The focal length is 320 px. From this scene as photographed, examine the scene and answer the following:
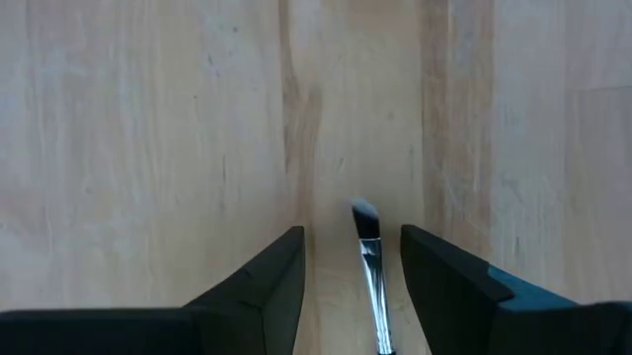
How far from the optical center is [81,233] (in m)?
0.12

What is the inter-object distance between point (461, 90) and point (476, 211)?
3.9 centimetres

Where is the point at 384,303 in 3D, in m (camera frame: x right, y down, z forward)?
(0.022, 0.041, 0.105)

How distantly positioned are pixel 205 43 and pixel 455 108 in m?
0.08

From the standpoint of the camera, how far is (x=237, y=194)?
108mm

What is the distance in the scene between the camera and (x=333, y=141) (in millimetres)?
104

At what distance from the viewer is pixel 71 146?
0.11m

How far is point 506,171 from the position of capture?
0.10 metres

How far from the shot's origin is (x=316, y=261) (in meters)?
0.11

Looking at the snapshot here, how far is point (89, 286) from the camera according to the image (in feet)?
0.38

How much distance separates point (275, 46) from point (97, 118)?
2.67 inches

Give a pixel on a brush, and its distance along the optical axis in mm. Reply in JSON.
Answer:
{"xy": [369, 261], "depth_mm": 105}

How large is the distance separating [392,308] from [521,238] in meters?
0.05

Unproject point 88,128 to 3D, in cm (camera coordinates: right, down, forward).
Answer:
(-8.2, -1.8, 11.2)

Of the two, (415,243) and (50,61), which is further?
(50,61)

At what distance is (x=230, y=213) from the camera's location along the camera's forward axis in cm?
10.9

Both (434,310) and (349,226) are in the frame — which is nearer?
(434,310)
